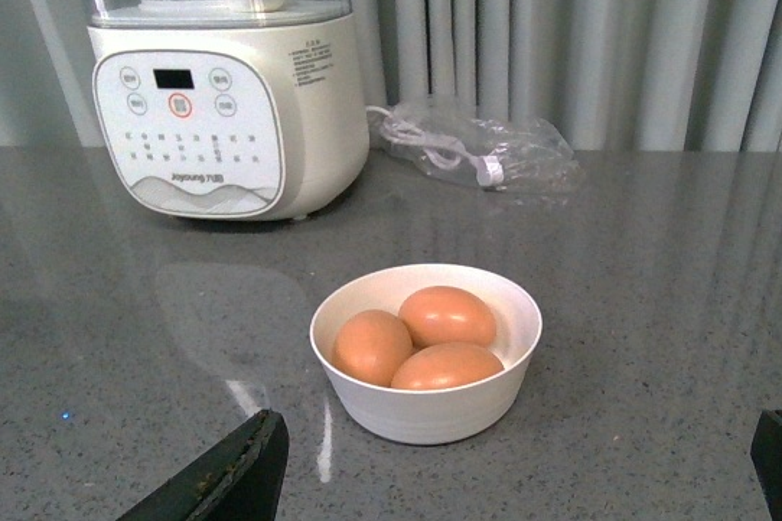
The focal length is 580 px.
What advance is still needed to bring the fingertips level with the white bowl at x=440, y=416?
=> Approx. 0.122 metres.
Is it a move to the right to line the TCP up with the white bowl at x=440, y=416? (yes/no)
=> No.
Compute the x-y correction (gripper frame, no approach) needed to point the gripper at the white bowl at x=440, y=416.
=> Left by 0.018 metres / down by 0.106 metres.
